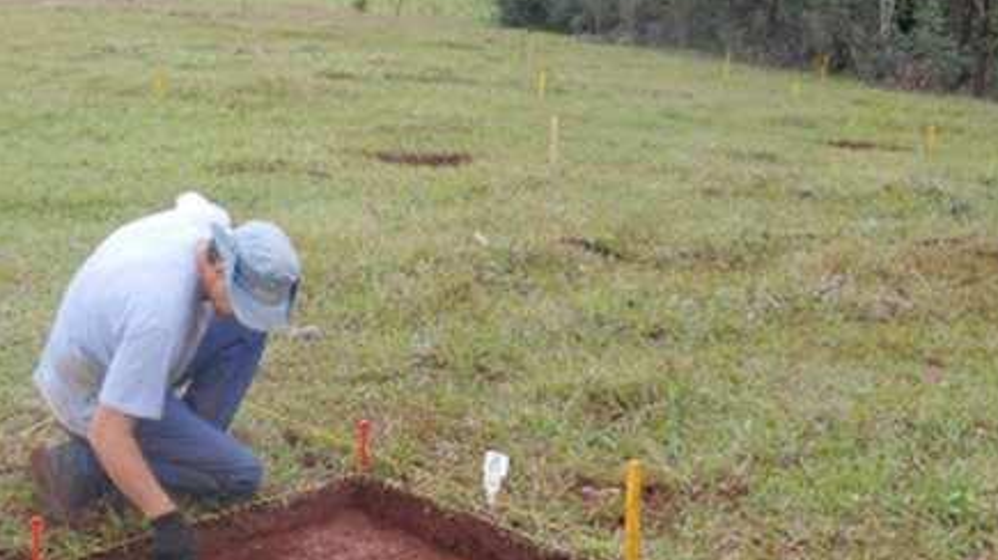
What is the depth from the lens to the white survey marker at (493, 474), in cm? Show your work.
Edges: (495, 449), (493, 506)
Actual size parallel to the image plane: about 16.9 cm
Apparent size = sqrt((495 - 493)^2 + (506 - 449)^2) = 57 px
Focal length: about 1480 px
Depth = focal length * actual size / apparent size = 1480 * 16.9 / 57 = 438.8 cm
